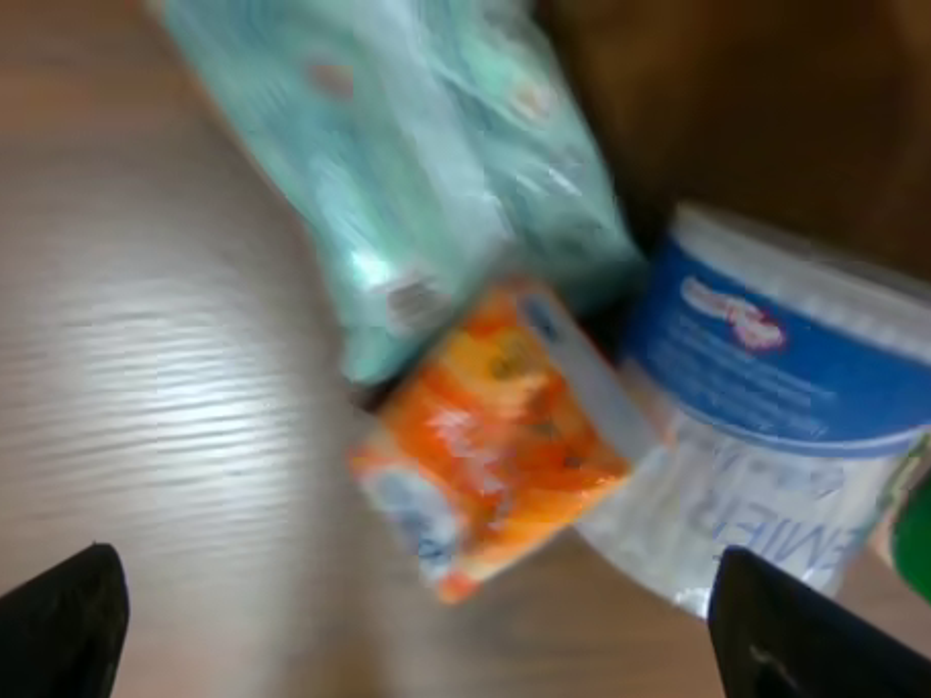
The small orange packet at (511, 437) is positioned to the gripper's right.
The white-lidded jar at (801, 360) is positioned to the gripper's right.
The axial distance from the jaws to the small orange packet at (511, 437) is 6 centimeters.
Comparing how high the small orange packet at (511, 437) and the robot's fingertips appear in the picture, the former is higher.
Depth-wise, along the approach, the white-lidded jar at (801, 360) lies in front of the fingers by 5 centimeters.
